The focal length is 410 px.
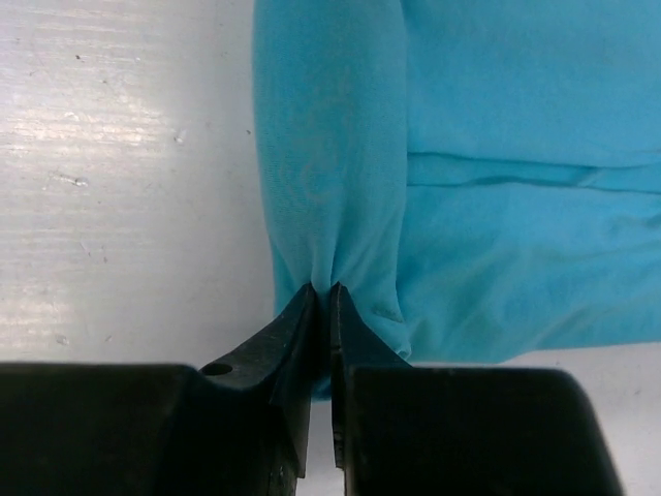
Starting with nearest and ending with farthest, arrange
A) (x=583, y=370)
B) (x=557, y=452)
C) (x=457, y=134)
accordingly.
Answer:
(x=557, y=452) < (x=457, y=134) < (x=583, y=370)

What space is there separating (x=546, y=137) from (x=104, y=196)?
177mm

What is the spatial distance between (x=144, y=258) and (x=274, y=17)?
9.5 cm

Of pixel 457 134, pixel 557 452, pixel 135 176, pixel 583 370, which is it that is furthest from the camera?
pixel 583 370

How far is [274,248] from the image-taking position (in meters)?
0.15

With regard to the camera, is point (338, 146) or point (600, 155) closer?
point (338, 146)

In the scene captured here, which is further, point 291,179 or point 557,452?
point 291,179

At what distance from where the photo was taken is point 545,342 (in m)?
0.19

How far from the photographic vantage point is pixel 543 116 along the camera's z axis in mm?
174

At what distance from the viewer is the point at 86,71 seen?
13.0cm

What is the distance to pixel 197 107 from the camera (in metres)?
0.14

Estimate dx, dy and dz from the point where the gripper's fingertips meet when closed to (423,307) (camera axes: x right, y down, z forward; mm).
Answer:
(41, 7, 20)

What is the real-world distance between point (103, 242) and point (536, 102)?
0.591 ft

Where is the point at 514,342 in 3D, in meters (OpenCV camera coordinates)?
(0.080, 0.044, 0.182)

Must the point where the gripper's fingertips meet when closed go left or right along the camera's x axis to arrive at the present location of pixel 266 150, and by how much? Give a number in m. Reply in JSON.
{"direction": "left", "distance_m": 0.020}

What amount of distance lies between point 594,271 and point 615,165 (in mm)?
50

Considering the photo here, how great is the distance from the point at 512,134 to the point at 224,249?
12.7 cm

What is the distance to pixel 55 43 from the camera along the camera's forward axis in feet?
0.41

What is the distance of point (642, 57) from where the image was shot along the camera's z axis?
184 mm

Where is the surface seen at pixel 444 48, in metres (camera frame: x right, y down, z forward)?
(0.042, -0.078, 0.160)

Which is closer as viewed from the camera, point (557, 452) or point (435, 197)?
point (557, 452)

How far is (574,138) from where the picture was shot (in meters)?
0.18

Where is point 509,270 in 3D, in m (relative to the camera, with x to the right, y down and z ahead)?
(0.075, 0.011, 0.177)

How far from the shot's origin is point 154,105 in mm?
137

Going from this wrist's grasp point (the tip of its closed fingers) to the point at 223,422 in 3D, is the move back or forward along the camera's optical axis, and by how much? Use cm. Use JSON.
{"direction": "back", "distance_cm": 10.3}

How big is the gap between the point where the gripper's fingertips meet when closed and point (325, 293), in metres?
0.004

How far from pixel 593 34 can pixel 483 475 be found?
0.685 ft
